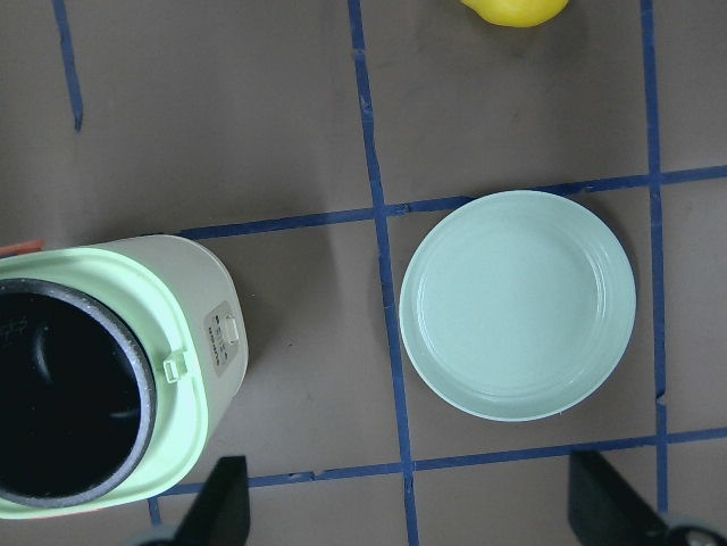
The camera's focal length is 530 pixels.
1. Do you know how far the fingertips are from the button seen at 232,330 (inches)? Leave out the unit.
10
